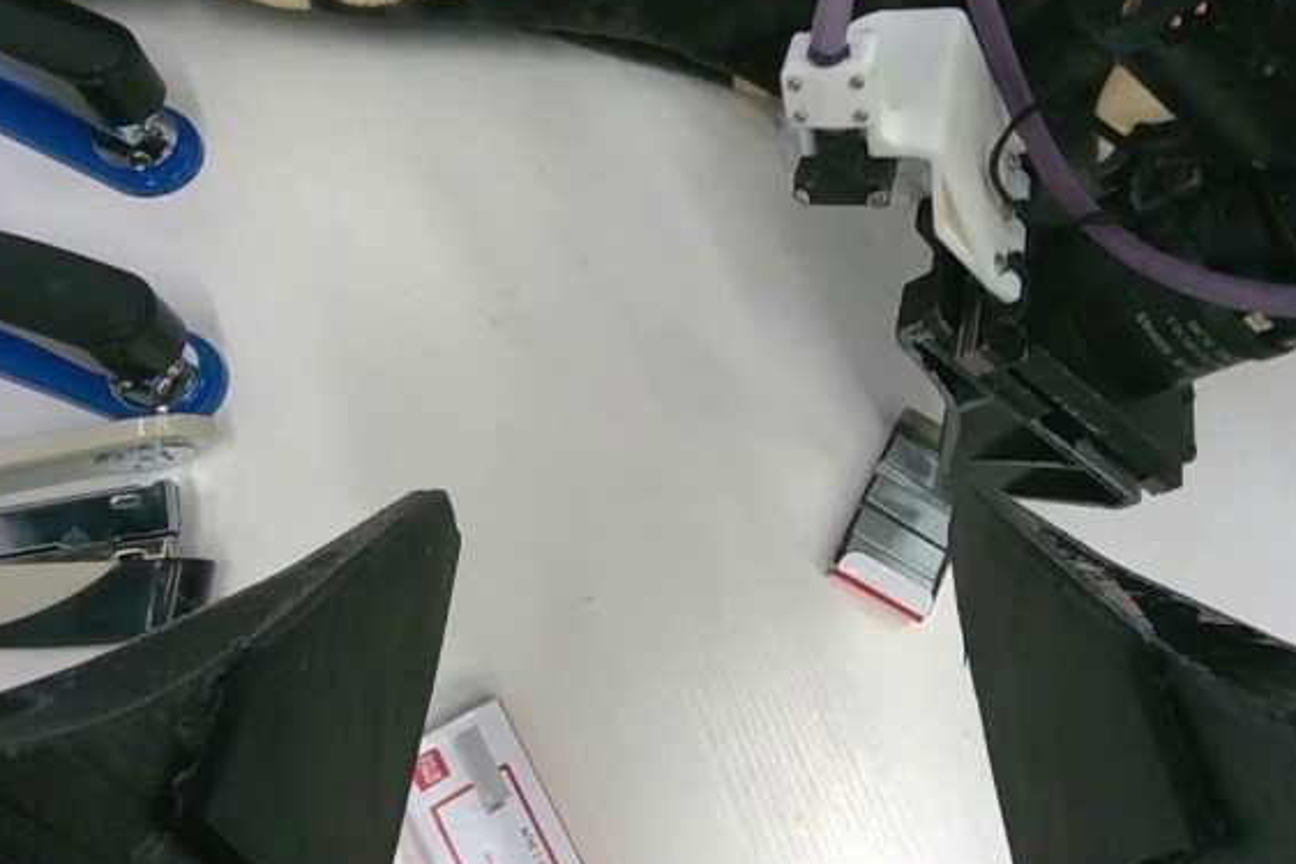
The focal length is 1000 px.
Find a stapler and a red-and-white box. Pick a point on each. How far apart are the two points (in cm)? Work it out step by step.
Stapler: at (35, 65), depth ≈ 31.3 cm
Red-and-white box: at (485, 823), depth ≈ 30.7 cm
Offset in the image plane ≈ 27.8 cm
Depth offset = 31.3 - 30.7 = 0.6 cm
Total distance = √(offset in the image plane² + depth offset²) = √(27.8² + 0.6²) = 27.8 cm
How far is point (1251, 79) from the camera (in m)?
0.184
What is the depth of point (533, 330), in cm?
38.0
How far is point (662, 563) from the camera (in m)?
0.360
